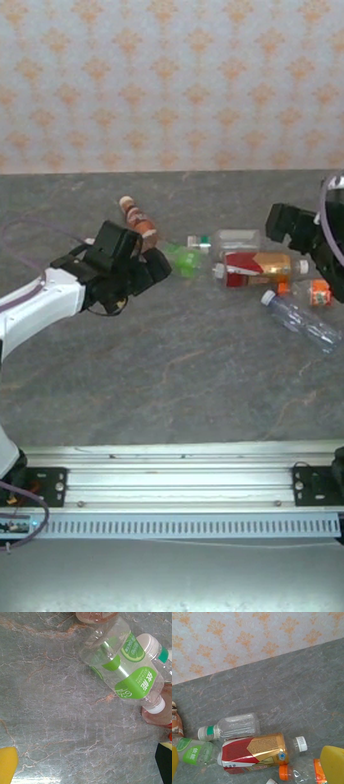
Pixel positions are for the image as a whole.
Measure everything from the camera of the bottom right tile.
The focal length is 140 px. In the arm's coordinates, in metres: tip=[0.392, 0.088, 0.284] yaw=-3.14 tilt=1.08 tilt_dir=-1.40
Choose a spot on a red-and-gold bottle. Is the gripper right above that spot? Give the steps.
Red-and-gold bottle: at (254, 753)
Spot straight below the gripper: (285, 783)
Offset right in the picture: about -0.050 m
Offset up in the picture: about 0.050 m
Picture right, in the arm's axes = (cos(yaw), sin(yaw)) = (cos(-3.14), sin(-3.14)) = (-1.000, -0.002)
Picture up, in the arm's axes = (-sin(yaw), cos(yaw)) = (0.002, -1.000)
Move = offset right * picture right + offset up * picture up = -0.050 * (-1.000, -0.002) + 0.050 * (0.002, -1.000) = (0.050, -0.050) m
New position = tip + move = (0.392, 0.088) + (0.050, -0.050) = (0.442, 0.038) m
Distance to move = sqrt(0.050^2 + (-0.050)^2) = 0.071 m
Lined up (within 0.02 m)? 0.071 >= 0.02, so no
